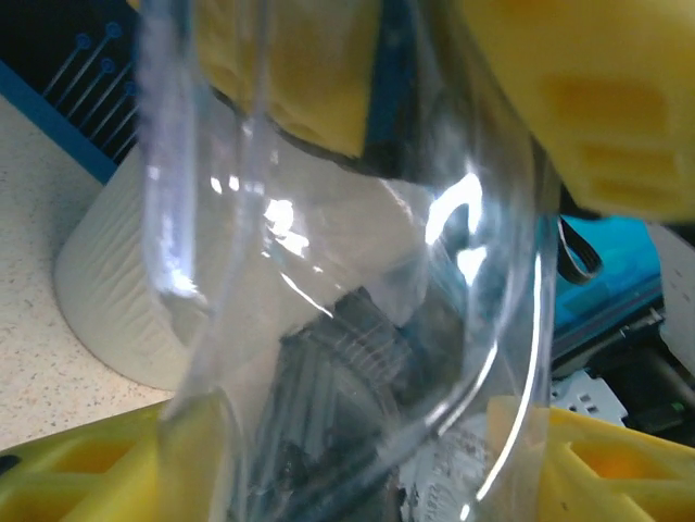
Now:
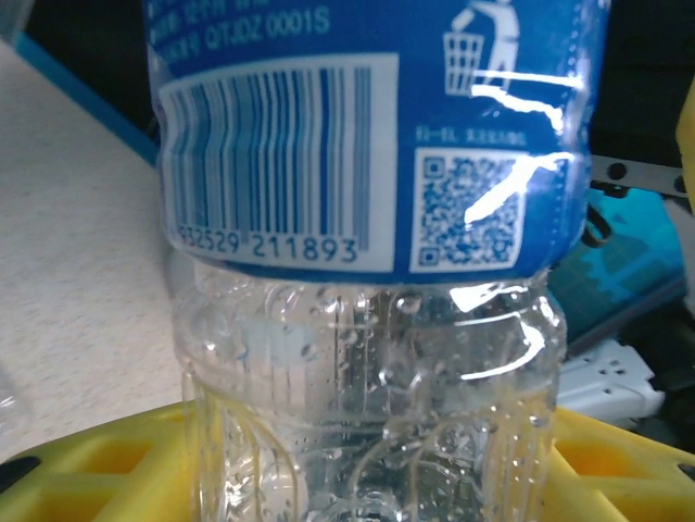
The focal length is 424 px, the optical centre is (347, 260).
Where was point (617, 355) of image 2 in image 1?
[587, 389]
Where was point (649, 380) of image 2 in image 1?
[623, 419]
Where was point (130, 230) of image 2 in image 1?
[6, 213]
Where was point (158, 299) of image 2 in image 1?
[38, 307]
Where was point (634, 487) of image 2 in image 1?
on the gripper
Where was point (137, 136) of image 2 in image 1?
[30, 96]
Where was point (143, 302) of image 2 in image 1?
[15, 311]
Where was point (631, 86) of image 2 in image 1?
out of view
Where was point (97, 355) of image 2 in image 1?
out of view
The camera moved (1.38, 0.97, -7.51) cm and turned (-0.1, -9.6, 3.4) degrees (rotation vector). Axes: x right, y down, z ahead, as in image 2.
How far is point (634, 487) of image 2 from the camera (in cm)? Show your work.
In image 1: it moves with the camera, so can't triangulate
Estimated depth ≈ 5.7 cm
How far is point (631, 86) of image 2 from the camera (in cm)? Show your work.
In image 1: out of view, so can't triangulate
Estimated depth ≈ 13.2 cm
